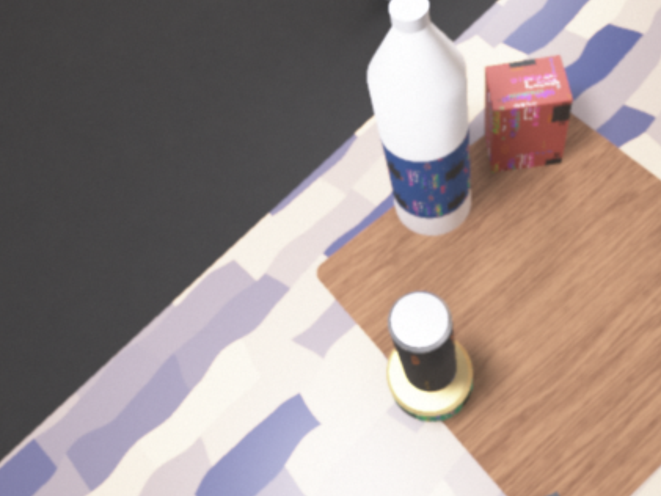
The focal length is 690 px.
Tell me how far into the scene the can at <424, 339> sits, measured from the camera. (in centimetres)
Maybe 56.1 centimetres.
I want to know how far the box at <526, 113> is from the camera. (in centimetres)
About 71.0 centimetres.
the surface at <474, 76> vs the surface at <503, 94>, which is further away
The surface at <474, 76> lies farther out.
Does the surface at <432, 228> lie beyond 100 centimetres of the camera? Return a boolean.
false
In this picture, how far from the camera is the surface at <511, 80>, in centimetres?
I'd say 71.7 centimetres.
